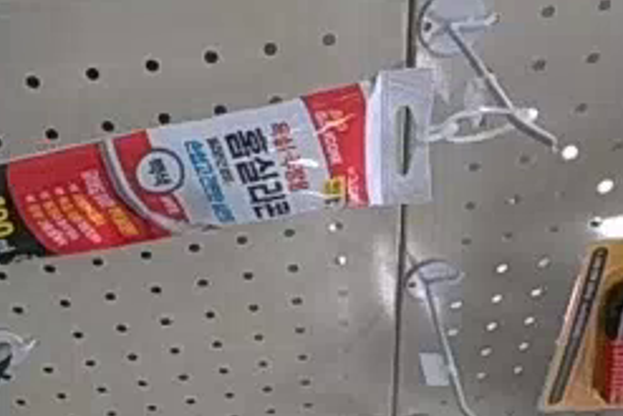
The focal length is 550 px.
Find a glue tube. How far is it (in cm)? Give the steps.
Location: (296, 157)
Opposite edges: (193, 121), (210, 228)
Size in pixels = √((210 - 193)² + (228 - 121)²) = 108 px
True size ≈ 3.8 cm
Distance from the camera = focal length · true size / size in pixels = 550 · 3.8 / 108 = 19.4 cm
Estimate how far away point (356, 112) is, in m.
0.180
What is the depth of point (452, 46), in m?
0.273
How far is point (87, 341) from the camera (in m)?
0.358
